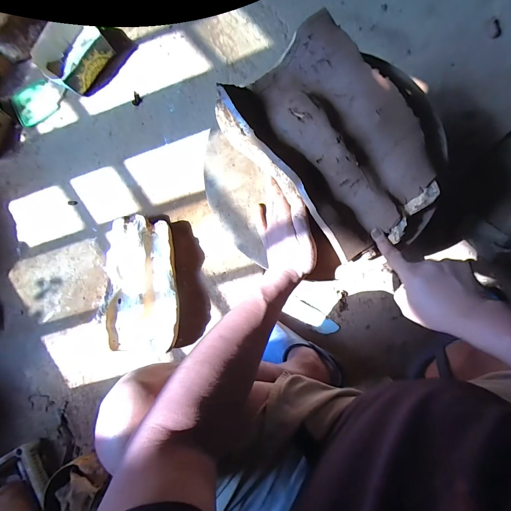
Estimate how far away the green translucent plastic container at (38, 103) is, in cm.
93.6
